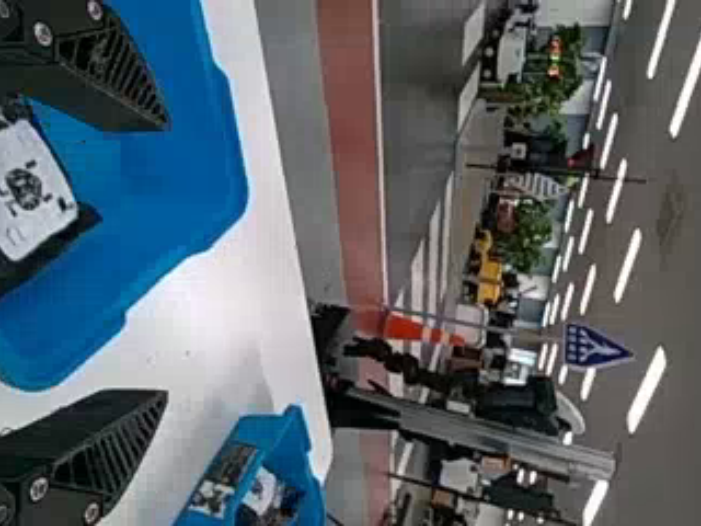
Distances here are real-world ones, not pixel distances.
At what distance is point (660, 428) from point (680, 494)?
0.772 m

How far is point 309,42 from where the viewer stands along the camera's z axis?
91.19 inches

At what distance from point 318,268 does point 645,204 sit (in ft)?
18.908

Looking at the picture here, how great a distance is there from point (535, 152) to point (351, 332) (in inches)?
362.73

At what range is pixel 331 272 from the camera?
3.016 metres

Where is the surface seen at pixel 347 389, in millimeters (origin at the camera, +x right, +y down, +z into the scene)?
(-18, 594, 2237)

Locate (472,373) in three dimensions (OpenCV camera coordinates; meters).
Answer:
(0.514, 0.471, 2.027)

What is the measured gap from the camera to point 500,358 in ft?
36.720

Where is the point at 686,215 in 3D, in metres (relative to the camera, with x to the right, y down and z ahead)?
(3.531, -0.497, 5.022)

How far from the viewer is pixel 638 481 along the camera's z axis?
5.191m

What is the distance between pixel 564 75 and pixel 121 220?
989.5cm

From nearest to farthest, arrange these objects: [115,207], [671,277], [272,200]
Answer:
[115,207] → [272,200] → [671,277]

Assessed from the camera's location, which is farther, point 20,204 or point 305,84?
point 305,84

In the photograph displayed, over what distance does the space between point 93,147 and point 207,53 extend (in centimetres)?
11.1

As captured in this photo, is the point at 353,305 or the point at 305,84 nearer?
the point at 305,84

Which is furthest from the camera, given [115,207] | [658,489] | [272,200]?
[658,489]

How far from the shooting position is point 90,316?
0.293 meters

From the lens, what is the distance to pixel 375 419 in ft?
7.094

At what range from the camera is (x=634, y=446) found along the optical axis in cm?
549.7

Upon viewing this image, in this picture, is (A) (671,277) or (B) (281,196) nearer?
(B) (281,196)

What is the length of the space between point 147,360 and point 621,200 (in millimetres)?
8878

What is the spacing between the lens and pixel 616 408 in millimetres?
6266

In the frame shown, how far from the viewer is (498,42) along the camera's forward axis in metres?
8.397
